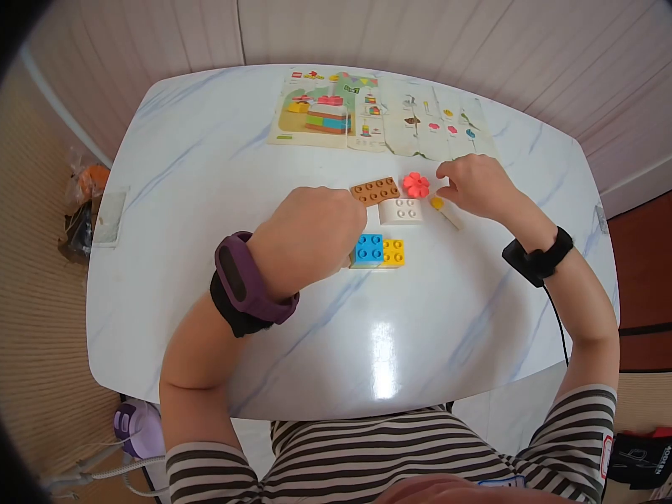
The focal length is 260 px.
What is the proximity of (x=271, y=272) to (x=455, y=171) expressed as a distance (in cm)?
22.7

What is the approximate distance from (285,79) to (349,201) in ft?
1.151

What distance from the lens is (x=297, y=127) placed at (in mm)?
366

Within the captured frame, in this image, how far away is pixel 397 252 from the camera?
0.305m

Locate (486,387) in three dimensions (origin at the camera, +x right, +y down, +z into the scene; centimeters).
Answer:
(22.4, 20.7, 30.4)

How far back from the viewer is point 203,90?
1.225ft

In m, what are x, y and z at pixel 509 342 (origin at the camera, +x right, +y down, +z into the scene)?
(0.268, 0.143, 0.320)

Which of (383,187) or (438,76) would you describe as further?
(438,76)

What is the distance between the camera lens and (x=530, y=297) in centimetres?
33.8

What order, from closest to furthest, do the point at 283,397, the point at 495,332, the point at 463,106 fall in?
the point at 283,397 < the point at 495,332 < the point at 463,106

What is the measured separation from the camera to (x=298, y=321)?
12.10 inches

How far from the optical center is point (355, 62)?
0.423 metres

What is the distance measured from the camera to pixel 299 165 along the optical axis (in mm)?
355

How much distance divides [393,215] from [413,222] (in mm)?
29

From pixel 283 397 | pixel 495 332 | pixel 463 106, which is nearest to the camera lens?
pixel 283 397

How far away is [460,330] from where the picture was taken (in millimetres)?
319

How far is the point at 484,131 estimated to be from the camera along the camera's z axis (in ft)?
1.360

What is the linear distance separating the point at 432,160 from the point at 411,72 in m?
0.249

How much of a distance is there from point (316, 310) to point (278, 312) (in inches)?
5.96

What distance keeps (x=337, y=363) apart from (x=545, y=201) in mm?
497

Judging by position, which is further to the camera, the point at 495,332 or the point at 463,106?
the point at 463,106

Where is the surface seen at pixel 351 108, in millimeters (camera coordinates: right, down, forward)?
(22, -242, 388)

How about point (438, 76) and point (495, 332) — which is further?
point (438, 76)
